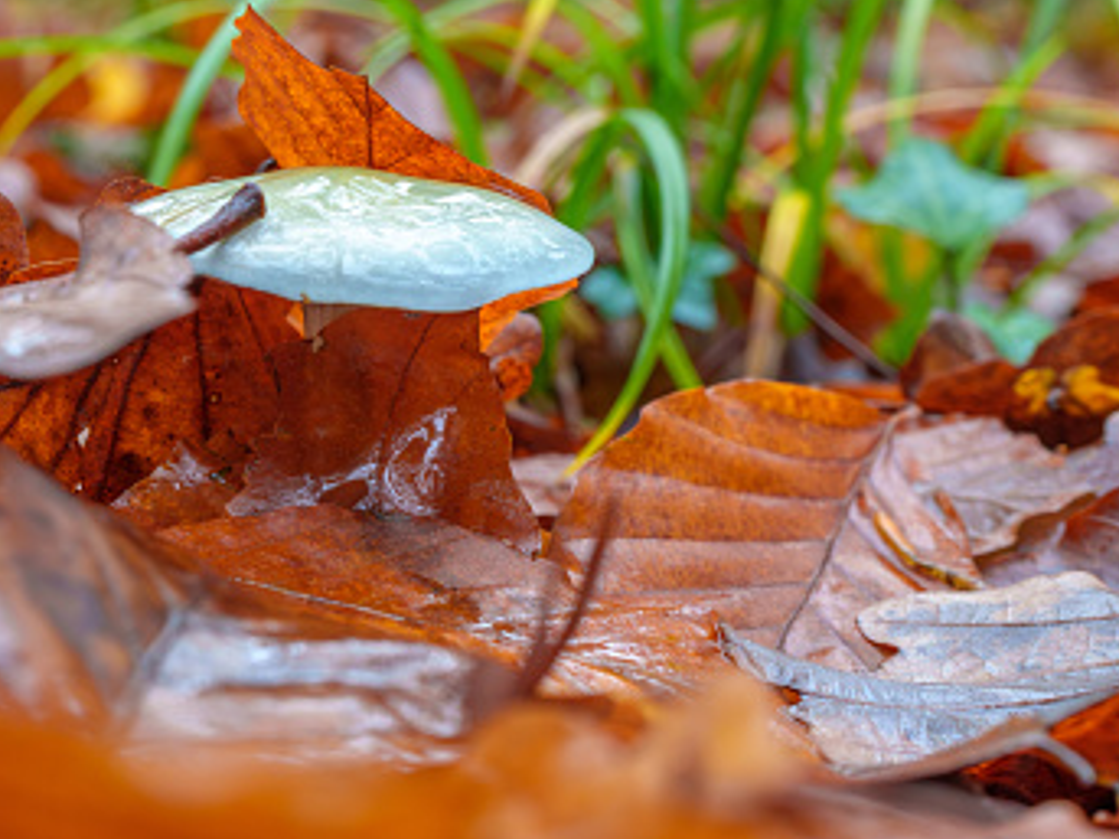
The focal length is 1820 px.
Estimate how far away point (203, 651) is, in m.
0.16
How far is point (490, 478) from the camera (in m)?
0.21
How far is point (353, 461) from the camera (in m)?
0.22
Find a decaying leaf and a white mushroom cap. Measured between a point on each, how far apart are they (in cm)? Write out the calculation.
Decaying leaf: pixel (145, 628), depth: about 16.0 cm
White mushroom cap: pixel (376, 239), depth: about 18.4 cm
Difference in the image plane: about 4.0 cm
Depth difference = 18.4 - 16.0 = 2.4 cm
Distance = sqrt(difference in the image plane^2 + depth difference^2) = sqrt(4.0^2 + 2.4^2) = 4.7 cm
